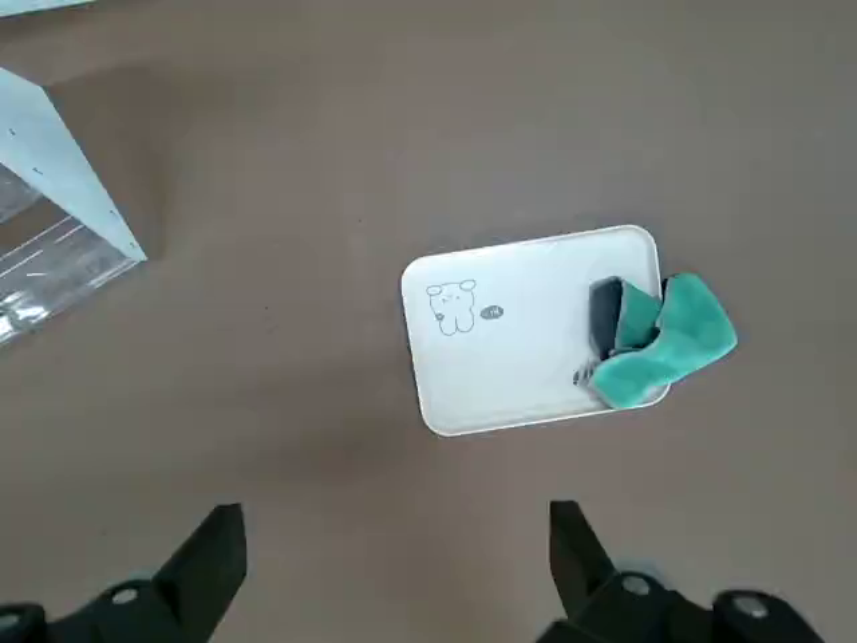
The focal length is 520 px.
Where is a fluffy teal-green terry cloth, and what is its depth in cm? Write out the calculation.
Pixel: (694, 327)
Edge pixels: (622, 288), (676, 381)
Size in pixels = √((676 − 622)² + (381 − 288)²) = 108 px
Actual size ≈ 12.4 cm
Distance from the camera = focal length × actual size / size in pixels = 520 × 12.4 / 108 = 59.7 cm
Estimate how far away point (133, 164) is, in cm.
62.3
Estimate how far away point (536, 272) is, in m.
0.628
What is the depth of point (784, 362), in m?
0.635
